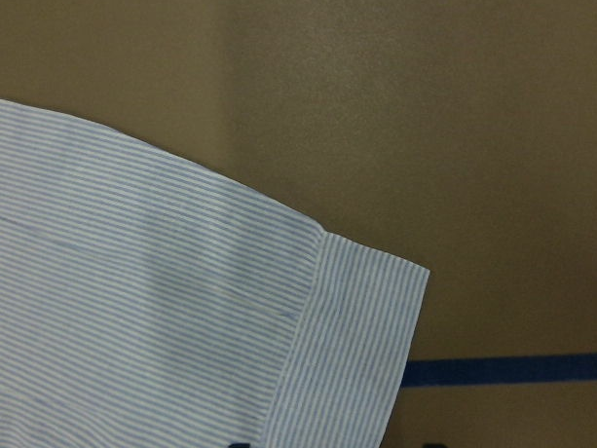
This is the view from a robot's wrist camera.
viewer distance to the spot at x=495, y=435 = 170 millimeters.
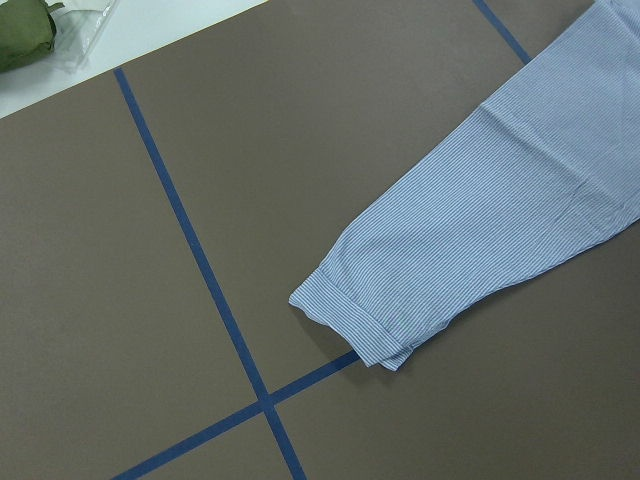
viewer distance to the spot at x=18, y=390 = 415 millimeters.
